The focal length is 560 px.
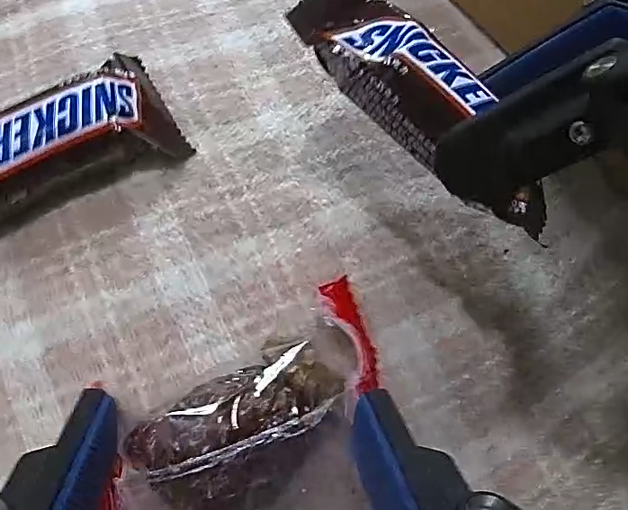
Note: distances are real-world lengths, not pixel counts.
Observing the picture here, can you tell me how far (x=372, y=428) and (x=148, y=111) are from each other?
11.0 centimetres

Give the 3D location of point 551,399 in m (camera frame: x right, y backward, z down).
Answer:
(0.072, -0.151, 0.042)

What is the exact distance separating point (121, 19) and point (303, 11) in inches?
3.42

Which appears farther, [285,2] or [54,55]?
[285,2]

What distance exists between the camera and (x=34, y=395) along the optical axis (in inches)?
4.94

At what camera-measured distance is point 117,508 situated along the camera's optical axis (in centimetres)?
10.7

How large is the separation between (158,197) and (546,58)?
0.372 ft

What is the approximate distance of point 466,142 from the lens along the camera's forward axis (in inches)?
4.60

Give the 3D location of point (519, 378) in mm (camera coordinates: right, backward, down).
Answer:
(61, -152, 35)

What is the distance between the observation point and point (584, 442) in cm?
14.6

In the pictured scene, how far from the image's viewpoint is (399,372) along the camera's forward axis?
5.76 inches

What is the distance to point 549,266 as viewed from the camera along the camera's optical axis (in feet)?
0.554

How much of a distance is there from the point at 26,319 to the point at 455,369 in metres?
0.118

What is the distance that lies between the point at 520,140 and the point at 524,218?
31 millimetres

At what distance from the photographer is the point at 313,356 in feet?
0.436

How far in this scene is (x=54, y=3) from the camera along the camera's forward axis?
17.5cm

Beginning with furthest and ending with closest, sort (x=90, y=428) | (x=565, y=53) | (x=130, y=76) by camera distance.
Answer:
1. (x=130, y=76)
2. (x=565, y=53)
3. (x=90, y=428)

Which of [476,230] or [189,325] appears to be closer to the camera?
[189,325]

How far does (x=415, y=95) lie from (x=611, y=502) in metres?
0.131

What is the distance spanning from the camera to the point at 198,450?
11.0cm

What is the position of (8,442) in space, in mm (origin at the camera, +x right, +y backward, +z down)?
(-76, -119, 48)

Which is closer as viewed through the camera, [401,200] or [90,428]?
[90,428]

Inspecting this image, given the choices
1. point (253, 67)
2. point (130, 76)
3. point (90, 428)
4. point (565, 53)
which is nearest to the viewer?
point (90, 428)
